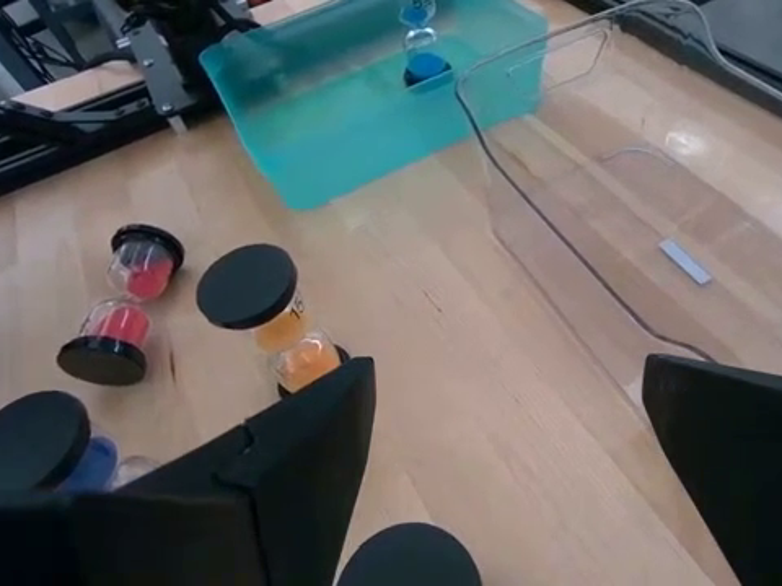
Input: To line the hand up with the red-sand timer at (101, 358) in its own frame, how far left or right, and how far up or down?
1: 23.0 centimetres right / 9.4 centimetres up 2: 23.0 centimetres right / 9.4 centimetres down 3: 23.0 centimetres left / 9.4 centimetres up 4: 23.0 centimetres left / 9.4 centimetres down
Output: 4
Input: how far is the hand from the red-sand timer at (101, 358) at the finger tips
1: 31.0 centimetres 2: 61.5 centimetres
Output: 1
